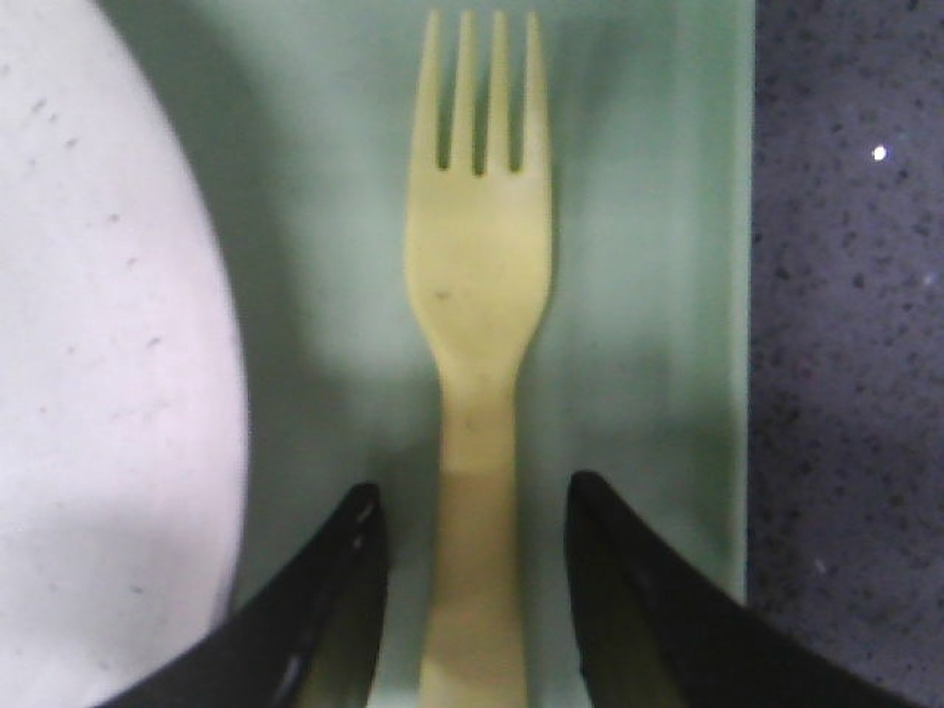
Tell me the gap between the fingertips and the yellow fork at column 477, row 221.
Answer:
Approximately 0.052 meters.
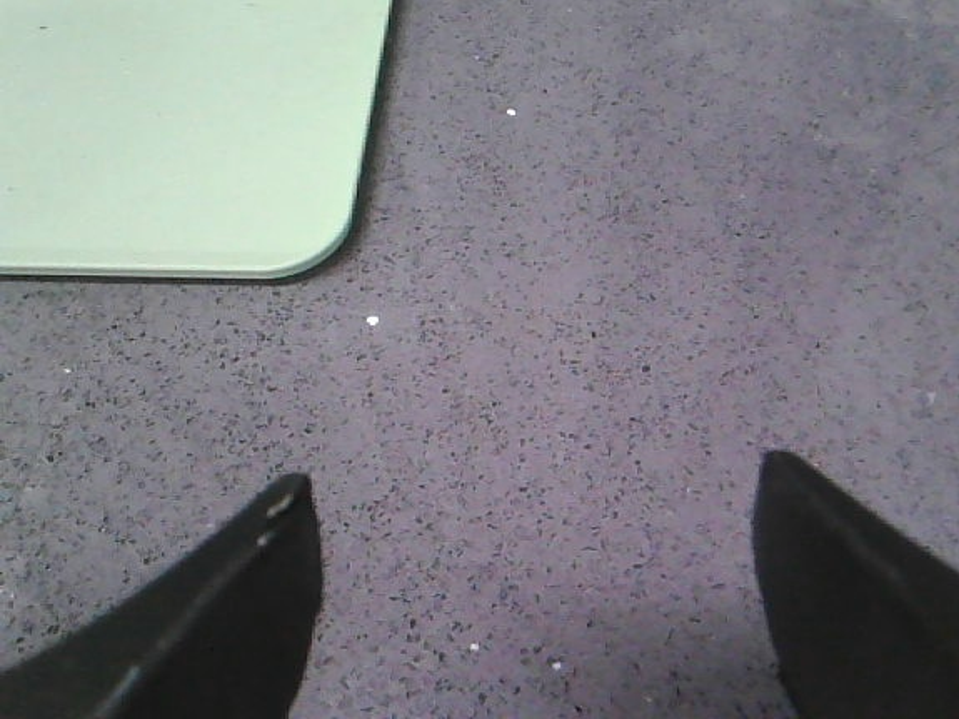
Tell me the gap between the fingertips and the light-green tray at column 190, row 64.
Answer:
Approximately 0.410 meters.
